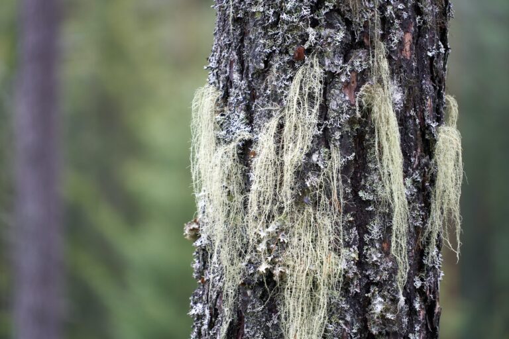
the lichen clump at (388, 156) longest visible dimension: 10.2 inches.
